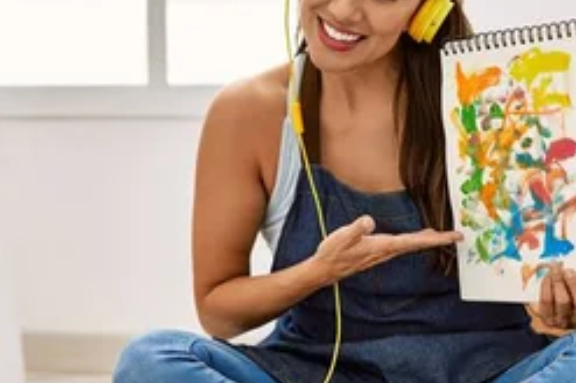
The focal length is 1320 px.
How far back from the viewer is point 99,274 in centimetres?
267

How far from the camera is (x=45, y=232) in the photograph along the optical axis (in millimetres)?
2693

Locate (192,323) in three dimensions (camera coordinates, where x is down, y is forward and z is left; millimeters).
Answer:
(261, 2612, 190)

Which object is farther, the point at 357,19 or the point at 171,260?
the point at 171,260

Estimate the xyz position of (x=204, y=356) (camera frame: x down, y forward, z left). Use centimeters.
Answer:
(20, 157, 10)

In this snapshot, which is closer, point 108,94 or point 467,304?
point 467,304

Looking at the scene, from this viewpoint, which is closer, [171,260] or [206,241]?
[206,241]

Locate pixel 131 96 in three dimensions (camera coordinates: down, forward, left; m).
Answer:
(-0.19, 2.65, 0.31)

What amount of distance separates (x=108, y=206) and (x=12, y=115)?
270mm

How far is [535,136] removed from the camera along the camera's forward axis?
1.48 metres

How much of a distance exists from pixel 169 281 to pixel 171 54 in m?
0.46

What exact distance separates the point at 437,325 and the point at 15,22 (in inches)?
57.5

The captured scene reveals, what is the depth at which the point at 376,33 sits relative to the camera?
1546mm

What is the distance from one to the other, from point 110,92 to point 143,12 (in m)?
0.18

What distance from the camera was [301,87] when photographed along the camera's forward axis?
65.3 inches

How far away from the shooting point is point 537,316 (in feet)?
5.09

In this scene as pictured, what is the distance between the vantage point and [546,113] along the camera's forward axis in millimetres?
1474

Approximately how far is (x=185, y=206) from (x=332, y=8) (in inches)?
45.8

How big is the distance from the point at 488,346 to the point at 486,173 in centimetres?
22

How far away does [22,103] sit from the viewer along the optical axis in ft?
8.84

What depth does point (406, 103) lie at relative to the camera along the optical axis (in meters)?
1.63
